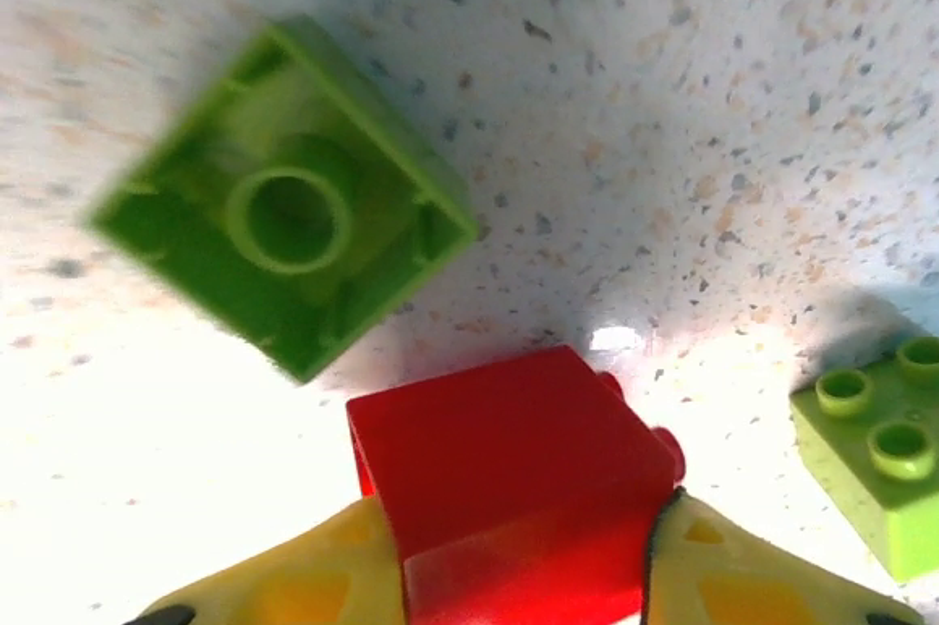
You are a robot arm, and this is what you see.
To center the gripper's aim on the red lego at pixel 502,473, which vertical direction in the camera picture?

up

